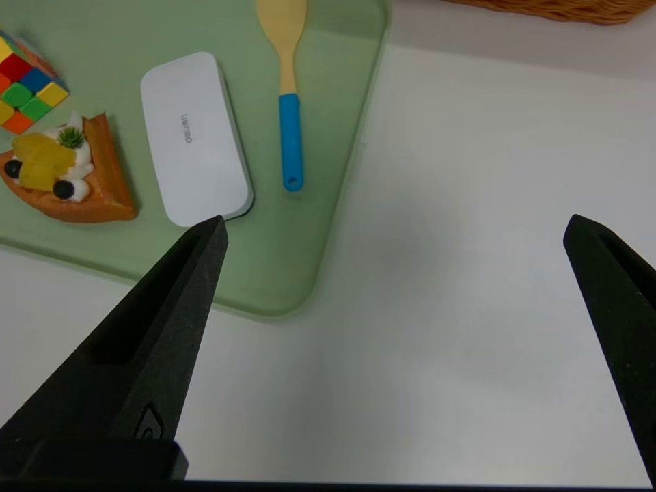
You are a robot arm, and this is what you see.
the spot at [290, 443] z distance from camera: 11.7 inches
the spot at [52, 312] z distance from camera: 13.7 inches
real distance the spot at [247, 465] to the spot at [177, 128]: 9.4 inches
